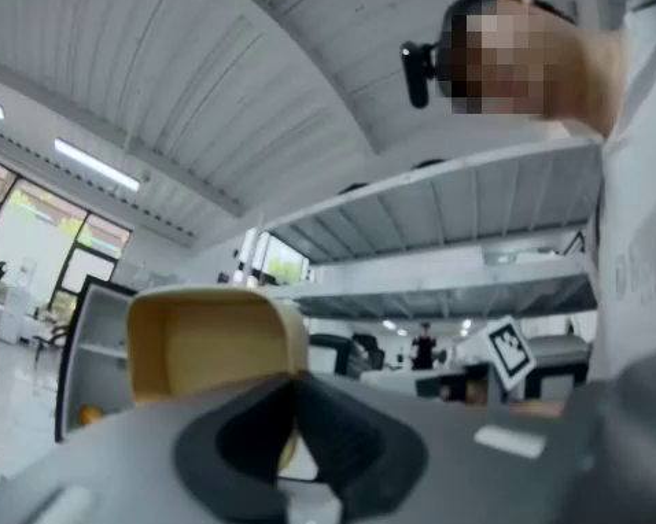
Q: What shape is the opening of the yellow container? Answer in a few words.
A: Rectangular with rounded corners
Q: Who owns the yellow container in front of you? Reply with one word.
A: Unknown
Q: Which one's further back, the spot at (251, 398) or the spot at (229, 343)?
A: spot at (229, 343)
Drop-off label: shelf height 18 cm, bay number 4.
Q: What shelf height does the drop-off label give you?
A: The label gives a shelf height of 18 cm.
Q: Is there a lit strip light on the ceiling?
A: Yes, a lit strip light is on the ceiling at the left.
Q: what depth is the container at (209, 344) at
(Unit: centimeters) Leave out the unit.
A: 14.1
